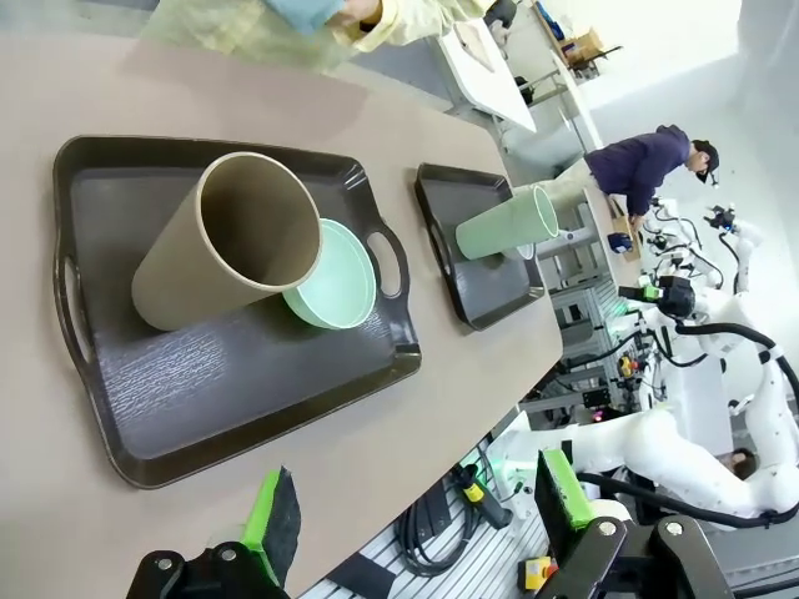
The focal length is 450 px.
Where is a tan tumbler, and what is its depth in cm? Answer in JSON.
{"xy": [240, 242], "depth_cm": 33.0}
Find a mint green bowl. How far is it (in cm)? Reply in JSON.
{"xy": [333, 298], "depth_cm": 44.4}
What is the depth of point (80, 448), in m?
0.264
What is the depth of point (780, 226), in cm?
330.1
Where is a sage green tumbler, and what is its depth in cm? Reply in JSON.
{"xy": [526, 219], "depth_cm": 67.5}
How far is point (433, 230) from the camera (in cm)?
69.9
